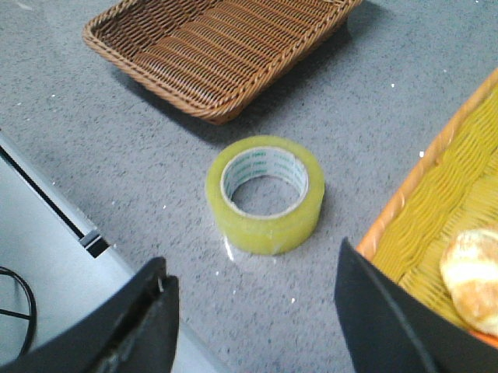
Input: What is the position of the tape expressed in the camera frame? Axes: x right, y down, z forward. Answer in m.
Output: (0.012, -0.022, 0.383)
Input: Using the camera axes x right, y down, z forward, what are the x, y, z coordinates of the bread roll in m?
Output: (0.166, 0.062, 0.288)
